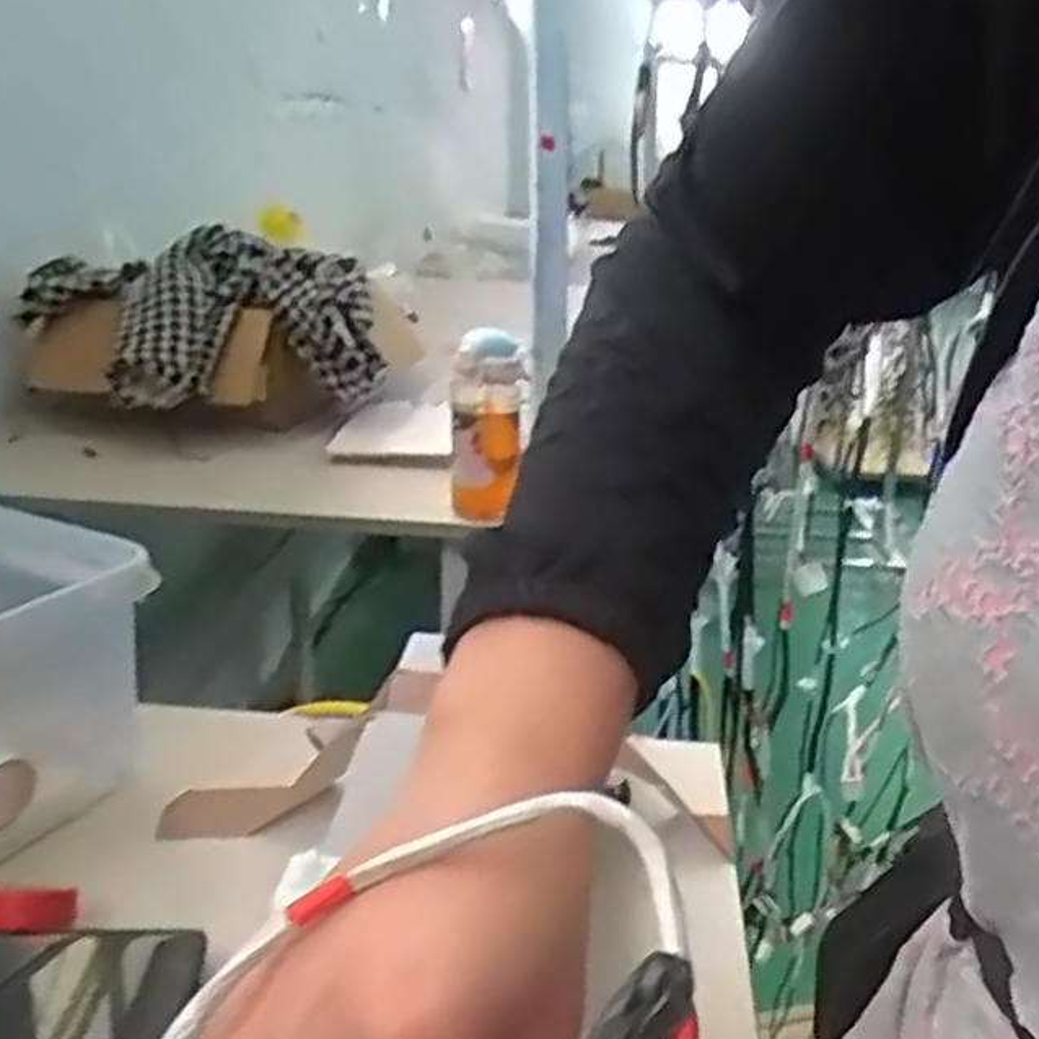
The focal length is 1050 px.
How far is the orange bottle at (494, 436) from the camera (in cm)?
116.2
